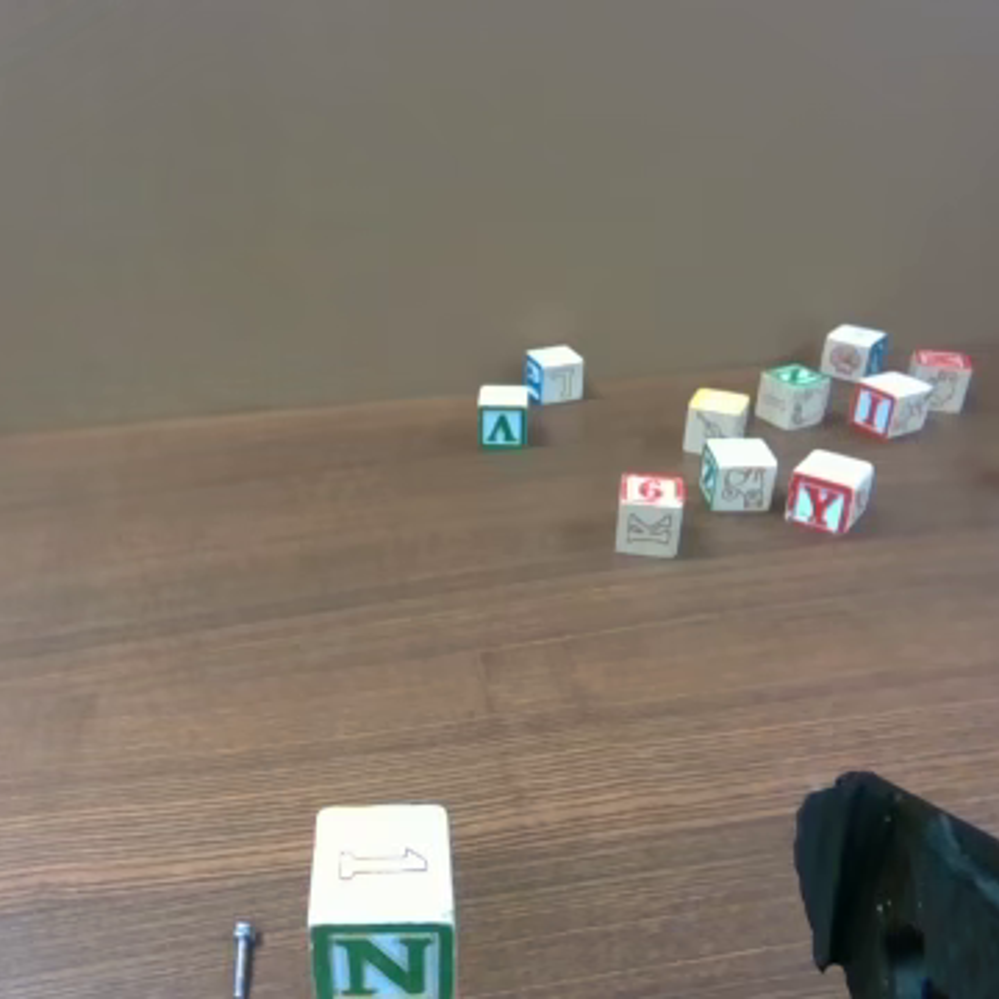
Horizontally, relative to the cube at (x=828, y=481), is the block at (x=378, y=883) left or right in the picture? Left
Using the block at (x=378, y=883) as the baseline, is the cube at (x=828, y=481) farther from the camera or closer to it? Farther
The gripper's maximum opening is 2.6 inches. Is the cube at (x=828, y=481) narrow enough to go between the fingers? Yep
The block at (x=378, y=883) doesn't move. Which direction in the frame, up or down, does the cube at (x=828, y=481) have to travel to reach it? Down
